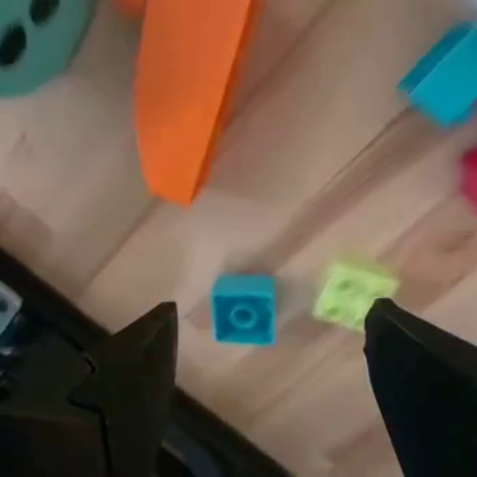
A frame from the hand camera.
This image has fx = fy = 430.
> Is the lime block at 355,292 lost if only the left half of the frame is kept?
yes
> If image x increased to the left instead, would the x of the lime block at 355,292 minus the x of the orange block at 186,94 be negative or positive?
negative
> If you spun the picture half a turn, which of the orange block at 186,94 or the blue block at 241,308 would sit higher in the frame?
the blue block
